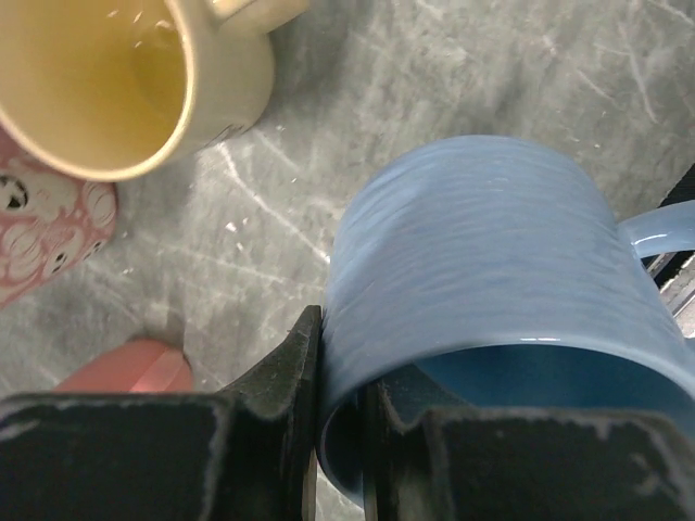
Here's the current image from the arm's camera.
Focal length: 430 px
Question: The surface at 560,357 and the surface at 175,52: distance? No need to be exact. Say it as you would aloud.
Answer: twenty-two centimetres

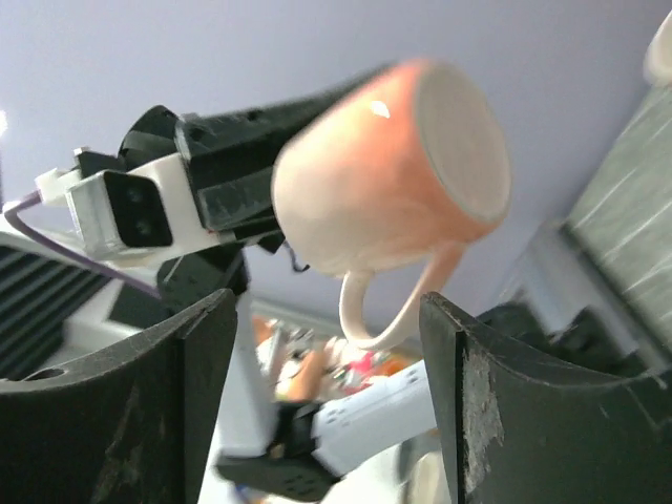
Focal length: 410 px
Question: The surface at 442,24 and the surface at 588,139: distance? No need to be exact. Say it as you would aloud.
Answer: twenty-five centimetres

